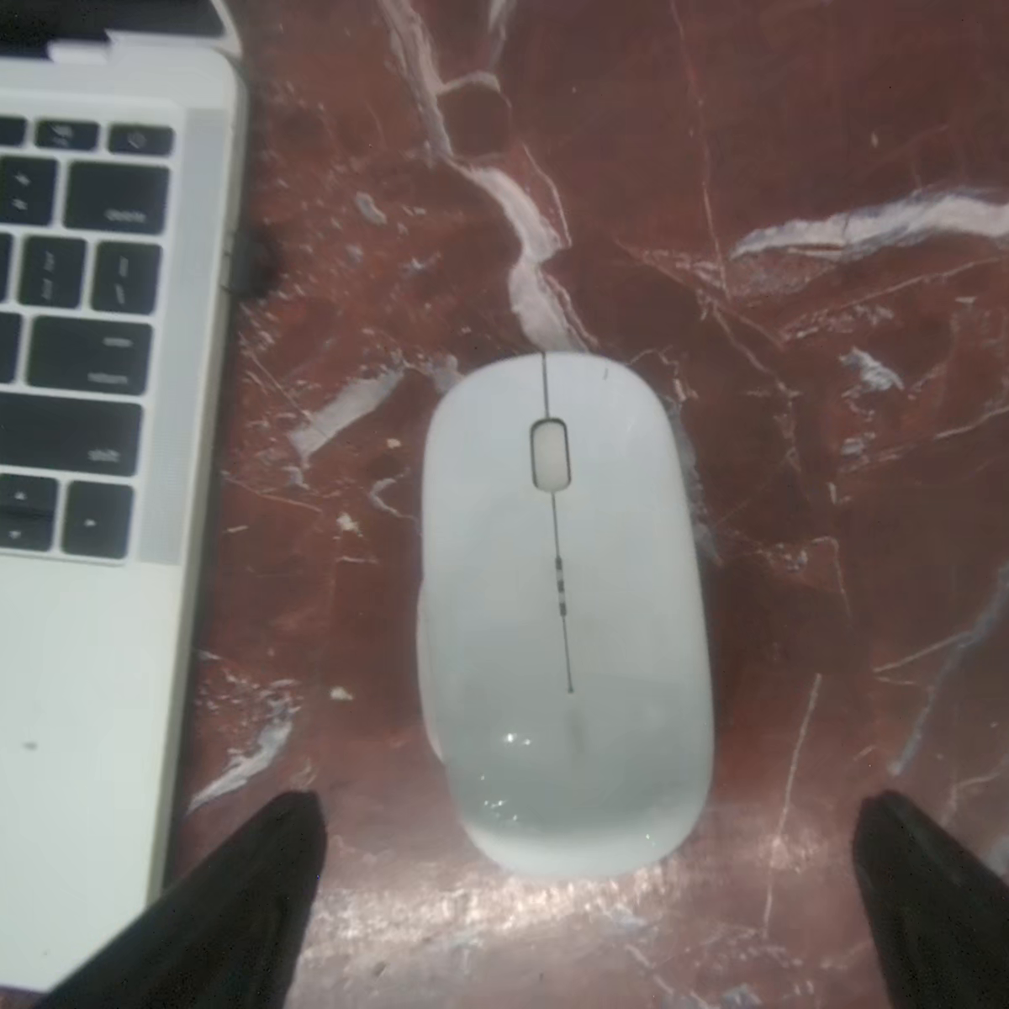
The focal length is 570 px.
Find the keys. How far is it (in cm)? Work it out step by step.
Location: (55, 439)
Endpoints: (57, 469), (63, 398)
Apparent size = sqrt((63 - 57)**2 + (469 - 398)**2) = 71 px
True size ~ 1.6 cm
Distance from the camera = focal length * true size / apparent size = 570 * 1.6 / 71 = 12.8 cm
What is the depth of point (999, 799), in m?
0.138
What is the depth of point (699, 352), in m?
0.145
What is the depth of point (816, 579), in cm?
14.2
